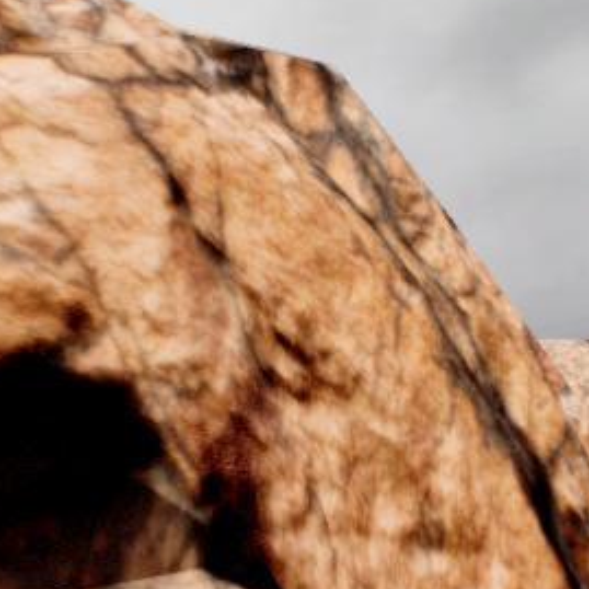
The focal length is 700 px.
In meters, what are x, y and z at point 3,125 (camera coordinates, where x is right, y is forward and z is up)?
(-2.02, 5.00, 1.15)

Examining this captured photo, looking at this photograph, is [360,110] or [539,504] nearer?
[539,504]

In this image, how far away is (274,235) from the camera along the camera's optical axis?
683cm

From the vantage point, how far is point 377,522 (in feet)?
19.5

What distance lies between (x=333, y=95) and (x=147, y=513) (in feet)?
24.2

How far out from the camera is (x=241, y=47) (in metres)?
9.13

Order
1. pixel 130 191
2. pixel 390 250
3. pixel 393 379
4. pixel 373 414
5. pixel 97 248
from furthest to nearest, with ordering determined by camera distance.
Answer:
pixel 390 250, pixel 393 379, pixel 373 414, pixel 130 191, pixel 97 248

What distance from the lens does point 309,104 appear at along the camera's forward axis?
9519 mm

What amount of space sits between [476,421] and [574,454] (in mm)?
2706

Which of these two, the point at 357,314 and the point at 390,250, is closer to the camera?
the point at 357,314

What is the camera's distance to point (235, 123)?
7.73 meters

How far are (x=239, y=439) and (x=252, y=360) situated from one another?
34.1 inches

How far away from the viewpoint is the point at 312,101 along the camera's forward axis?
9.57 m

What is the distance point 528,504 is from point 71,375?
20.7 feet

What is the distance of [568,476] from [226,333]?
634cm

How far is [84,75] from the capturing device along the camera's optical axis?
6.26 m

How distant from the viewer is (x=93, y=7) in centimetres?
808

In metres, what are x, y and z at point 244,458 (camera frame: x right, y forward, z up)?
(-0.34, 4.71, -1.13)

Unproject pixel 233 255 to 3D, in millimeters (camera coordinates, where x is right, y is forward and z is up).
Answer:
(-527, 6149, 323)

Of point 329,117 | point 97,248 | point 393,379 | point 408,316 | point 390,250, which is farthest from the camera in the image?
point 329,117

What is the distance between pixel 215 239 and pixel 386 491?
9.01 feet

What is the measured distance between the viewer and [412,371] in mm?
7615

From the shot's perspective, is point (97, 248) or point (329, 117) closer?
point (97, 248)
